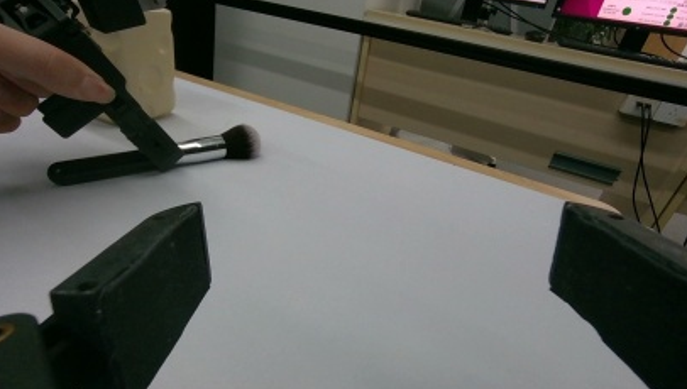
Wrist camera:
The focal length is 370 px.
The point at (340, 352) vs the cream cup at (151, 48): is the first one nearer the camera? Yes
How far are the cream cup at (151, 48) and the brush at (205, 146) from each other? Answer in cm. Approx. 12.5 centimetres
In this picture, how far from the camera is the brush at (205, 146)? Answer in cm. Approx. 32.8 centimetres
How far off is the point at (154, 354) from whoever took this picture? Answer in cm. Approx. 7.1 centimetres
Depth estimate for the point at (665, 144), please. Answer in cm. Approx. 113.8 centimetres
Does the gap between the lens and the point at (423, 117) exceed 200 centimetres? No
